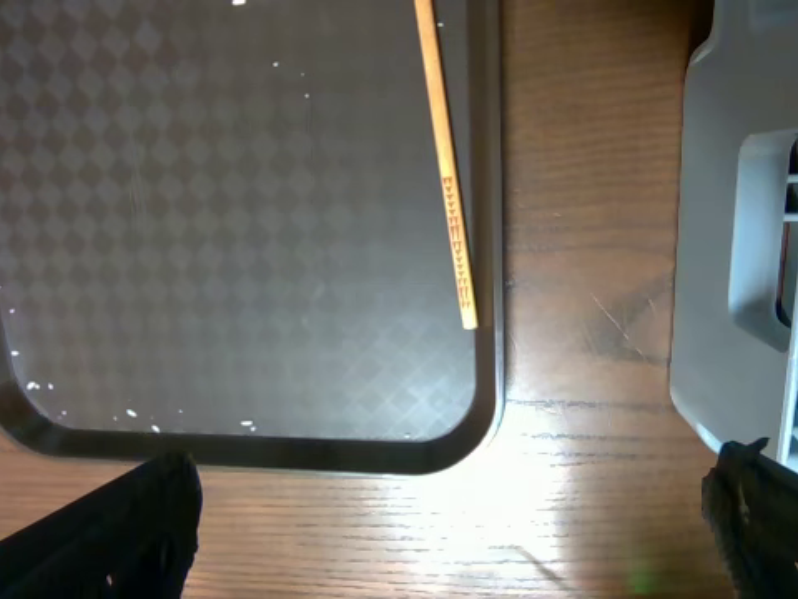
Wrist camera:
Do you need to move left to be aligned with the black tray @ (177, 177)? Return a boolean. True
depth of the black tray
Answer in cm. Around 27.0 cm.
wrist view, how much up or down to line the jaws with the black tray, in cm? 1.4 cm up.
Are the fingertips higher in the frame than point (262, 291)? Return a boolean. False.
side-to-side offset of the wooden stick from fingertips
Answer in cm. 0.5 cm right.
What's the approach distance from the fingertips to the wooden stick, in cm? Around 17.5 cm.
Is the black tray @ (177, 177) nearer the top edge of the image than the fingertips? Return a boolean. True.
